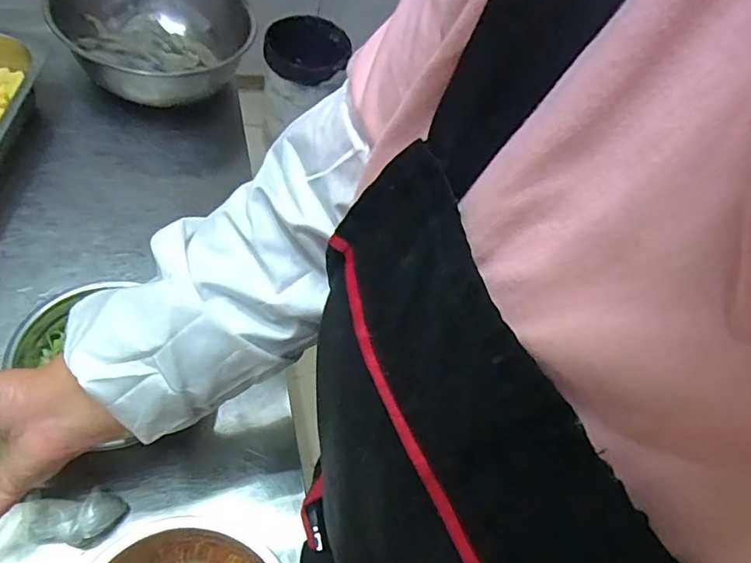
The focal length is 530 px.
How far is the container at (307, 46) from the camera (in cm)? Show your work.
Endpoints: (262, 50), (352, 50)
True span ≈ 26.4 cm
Apparent span = 352 - 262 = 90 px
Distance = focal length · true span / apparent span = 530 · 26.4 / 90 = 155.5 cm
